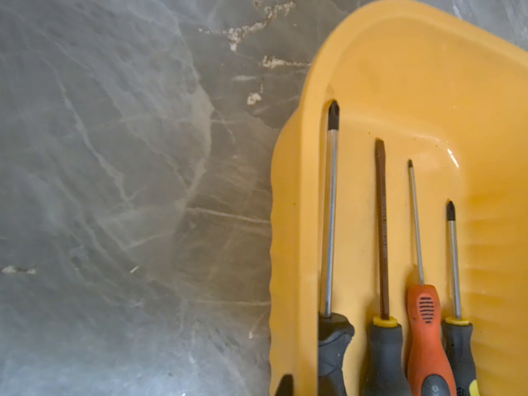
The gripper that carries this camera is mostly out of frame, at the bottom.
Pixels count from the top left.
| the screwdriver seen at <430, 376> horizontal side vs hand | Right. |
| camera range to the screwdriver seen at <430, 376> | 0.163 meters. |
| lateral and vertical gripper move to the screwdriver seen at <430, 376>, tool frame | Right by 0.074 meters / down by 0.055 meters. |
